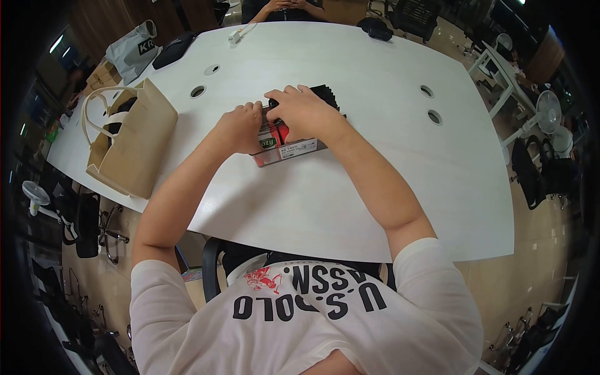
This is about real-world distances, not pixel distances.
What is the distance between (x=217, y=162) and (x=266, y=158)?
14.8cm

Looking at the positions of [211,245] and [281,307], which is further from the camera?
[211,245]

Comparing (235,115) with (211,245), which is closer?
(235,115)

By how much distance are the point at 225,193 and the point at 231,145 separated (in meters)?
0.16

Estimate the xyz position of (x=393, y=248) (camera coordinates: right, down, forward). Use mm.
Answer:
(167, 116, 316)

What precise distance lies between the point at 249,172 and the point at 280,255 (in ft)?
0.71

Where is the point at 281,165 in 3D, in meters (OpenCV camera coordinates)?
(-0.050, -0.046, 0.431)

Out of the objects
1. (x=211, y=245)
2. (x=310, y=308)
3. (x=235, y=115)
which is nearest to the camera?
(x=310, y=308)

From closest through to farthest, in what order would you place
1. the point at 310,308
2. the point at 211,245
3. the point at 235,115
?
1. the point at 310,308
2. the point at 235,115
3. the point at 211,245

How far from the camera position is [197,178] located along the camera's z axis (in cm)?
26.0

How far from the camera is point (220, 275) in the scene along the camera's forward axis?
517 millimetres

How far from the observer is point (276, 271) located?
1.210 ft

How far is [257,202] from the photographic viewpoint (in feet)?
1.33

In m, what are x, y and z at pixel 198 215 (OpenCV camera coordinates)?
(-0.238, 0.066, 0.387)

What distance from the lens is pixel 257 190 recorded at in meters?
0.42

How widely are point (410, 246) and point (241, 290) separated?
12.03 inches

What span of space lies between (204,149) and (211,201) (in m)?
0.17

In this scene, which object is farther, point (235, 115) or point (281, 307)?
point (235, 115)

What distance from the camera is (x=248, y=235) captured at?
38.2 cm

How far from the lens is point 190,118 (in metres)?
0.51

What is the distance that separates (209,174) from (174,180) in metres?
0.06

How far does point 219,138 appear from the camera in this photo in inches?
10.70

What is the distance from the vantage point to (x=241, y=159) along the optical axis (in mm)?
441
